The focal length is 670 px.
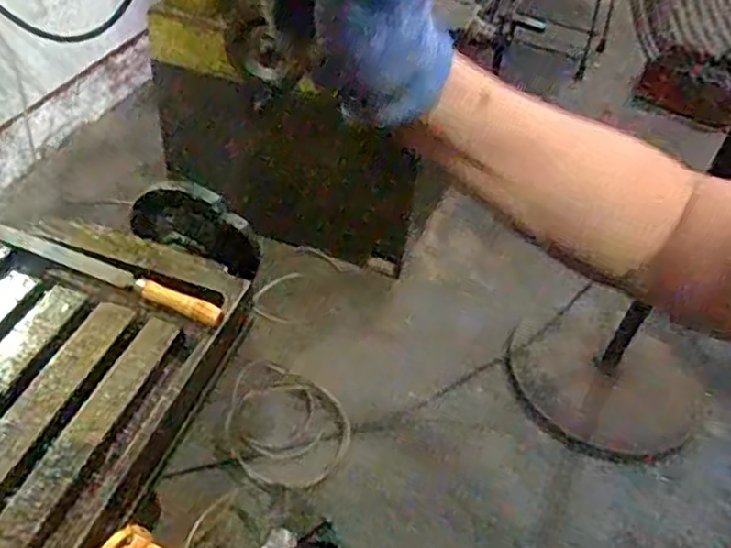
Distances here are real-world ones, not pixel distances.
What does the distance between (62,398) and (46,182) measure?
5.442 feet

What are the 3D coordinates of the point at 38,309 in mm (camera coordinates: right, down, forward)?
(-290, 31, 577)

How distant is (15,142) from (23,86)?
174 mm

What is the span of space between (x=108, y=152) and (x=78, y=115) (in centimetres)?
26.1

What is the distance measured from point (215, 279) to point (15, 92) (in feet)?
5.580

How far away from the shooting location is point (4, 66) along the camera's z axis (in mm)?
1879

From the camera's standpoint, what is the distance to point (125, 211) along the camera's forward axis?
2.124 meters

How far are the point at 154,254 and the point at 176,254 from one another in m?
0.022

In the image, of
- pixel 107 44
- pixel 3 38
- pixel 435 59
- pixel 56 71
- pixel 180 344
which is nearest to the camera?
pixel 435 59

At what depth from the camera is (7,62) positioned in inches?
74.40

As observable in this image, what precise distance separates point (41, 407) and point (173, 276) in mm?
169

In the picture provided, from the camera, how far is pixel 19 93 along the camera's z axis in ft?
6.450

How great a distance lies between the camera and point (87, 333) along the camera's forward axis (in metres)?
0.561

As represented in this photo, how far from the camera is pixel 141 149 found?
225.7 centimetres

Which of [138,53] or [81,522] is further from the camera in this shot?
[138,53]

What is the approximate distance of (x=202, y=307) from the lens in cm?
58.3

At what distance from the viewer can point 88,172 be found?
2082mm

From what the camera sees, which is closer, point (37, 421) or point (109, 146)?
point (37, 421)

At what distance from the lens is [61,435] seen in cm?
48.6

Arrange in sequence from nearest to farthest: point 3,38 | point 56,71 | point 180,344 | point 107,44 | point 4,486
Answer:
point 4,486 → point 180,344 → point 3,38 → point 56,71 → point 107,44

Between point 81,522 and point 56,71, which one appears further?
point 56,71

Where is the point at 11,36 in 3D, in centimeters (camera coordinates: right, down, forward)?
(-103.7, -69.5, 189.7)

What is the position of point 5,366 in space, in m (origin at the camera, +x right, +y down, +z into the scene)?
(-0.296, 0.076, 0.533)
